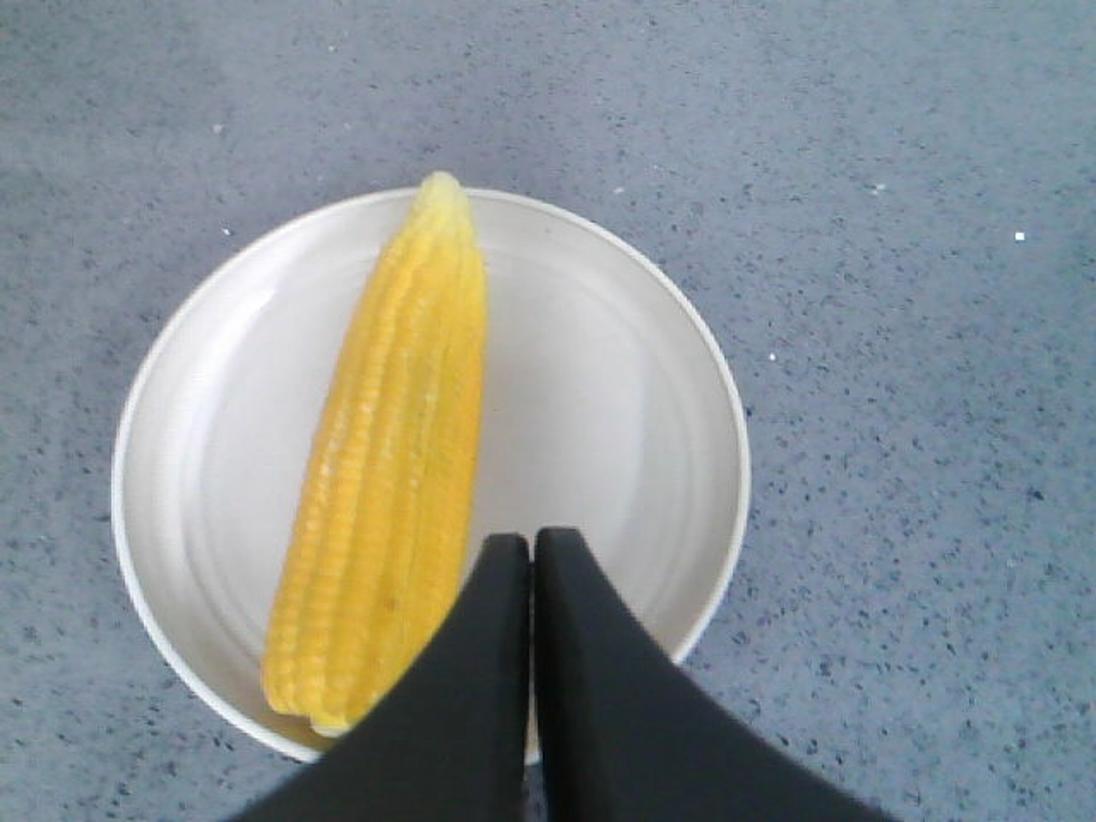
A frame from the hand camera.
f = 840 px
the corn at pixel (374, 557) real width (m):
0.05
